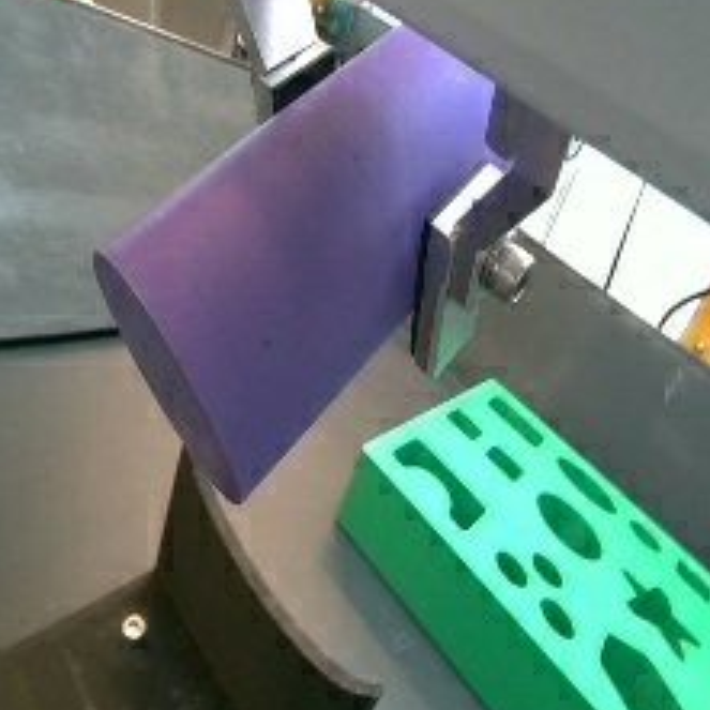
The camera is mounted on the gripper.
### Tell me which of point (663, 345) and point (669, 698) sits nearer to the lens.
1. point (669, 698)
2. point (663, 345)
1

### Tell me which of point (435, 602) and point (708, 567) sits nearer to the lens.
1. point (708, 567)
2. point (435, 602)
2

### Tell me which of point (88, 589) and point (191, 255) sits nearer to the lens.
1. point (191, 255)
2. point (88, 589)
1

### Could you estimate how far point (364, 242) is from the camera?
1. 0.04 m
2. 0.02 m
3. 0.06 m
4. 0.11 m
4

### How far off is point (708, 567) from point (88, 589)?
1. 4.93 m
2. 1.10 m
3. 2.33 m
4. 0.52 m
4

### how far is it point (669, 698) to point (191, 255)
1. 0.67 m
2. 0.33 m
2

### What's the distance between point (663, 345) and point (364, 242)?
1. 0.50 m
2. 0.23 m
1

